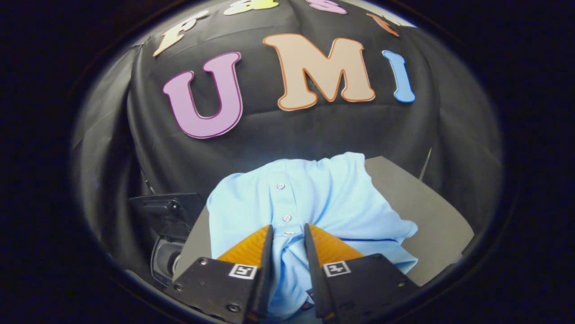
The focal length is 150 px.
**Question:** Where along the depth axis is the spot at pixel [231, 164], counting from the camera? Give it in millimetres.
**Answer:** 477

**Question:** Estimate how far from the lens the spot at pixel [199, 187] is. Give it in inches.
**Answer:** 20.2

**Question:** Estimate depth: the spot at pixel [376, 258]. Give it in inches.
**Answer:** 2.4

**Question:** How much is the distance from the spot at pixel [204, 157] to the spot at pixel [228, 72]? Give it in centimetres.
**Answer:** 33.5

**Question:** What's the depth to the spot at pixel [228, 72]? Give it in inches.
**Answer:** 12.2

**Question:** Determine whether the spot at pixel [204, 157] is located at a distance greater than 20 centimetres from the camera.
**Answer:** Yes

